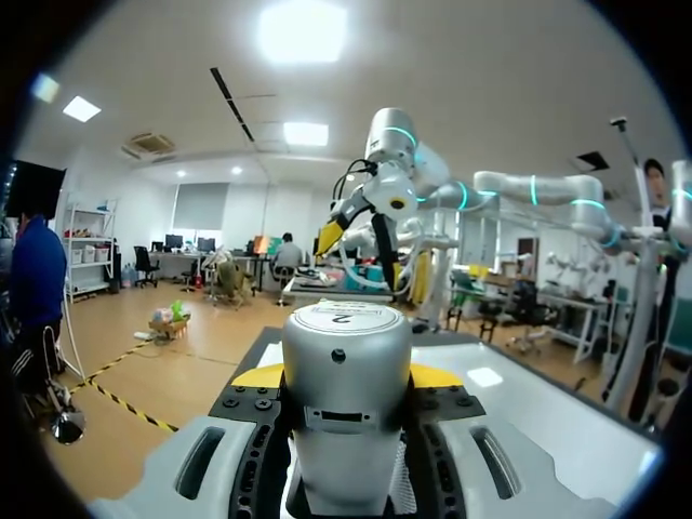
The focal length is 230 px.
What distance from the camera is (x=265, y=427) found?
0.056 metres

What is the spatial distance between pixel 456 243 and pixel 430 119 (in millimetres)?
1513

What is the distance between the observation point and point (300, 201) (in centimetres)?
482.8

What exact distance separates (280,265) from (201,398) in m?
2.818

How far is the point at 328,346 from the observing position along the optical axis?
68 millimetres

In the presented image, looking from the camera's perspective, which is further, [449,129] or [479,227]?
[479,227]

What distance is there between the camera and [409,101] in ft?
6.133

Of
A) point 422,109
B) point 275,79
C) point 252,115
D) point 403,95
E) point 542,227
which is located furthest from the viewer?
point 542,227

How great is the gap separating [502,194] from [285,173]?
440.3 cm

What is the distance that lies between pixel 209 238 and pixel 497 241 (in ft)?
21.272

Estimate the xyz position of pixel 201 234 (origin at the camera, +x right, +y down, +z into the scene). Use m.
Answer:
(-3.457, -0.776, 4.439)

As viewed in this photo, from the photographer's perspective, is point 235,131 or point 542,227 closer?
point 235,131

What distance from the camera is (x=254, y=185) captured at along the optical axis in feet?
15.281

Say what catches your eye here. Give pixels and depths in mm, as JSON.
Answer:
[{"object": "inspection probe", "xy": [346, 369], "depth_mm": 67}]

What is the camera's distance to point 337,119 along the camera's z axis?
7.900 ft

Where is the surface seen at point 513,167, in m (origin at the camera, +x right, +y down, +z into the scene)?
(2.543, -1.587, 2.690)

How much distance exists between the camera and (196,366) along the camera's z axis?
4.734 ft

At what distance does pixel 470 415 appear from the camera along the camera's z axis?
56 millimetres
